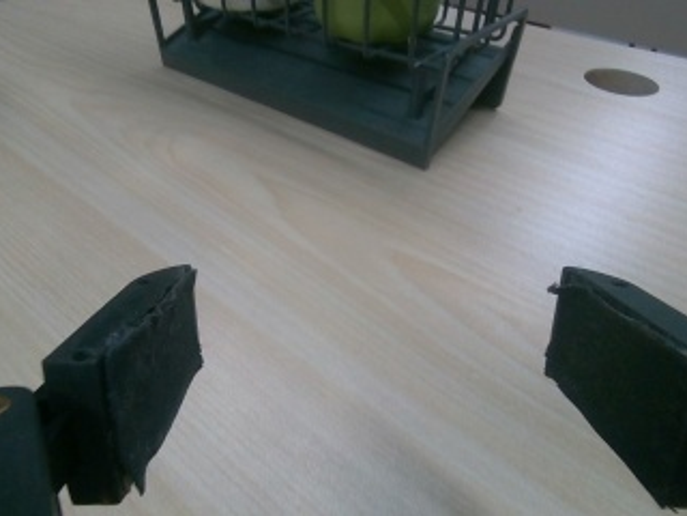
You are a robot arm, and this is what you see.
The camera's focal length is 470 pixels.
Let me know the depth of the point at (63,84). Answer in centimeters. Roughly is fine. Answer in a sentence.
Its depth is about 32 centimeters.
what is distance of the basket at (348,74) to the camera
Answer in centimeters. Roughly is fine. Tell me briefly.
Close to 28 centimeters.
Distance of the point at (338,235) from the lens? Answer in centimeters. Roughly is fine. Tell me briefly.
About 21 centimeters.
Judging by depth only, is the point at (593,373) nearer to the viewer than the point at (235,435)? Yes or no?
Yes.
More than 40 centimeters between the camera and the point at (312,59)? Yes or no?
No.
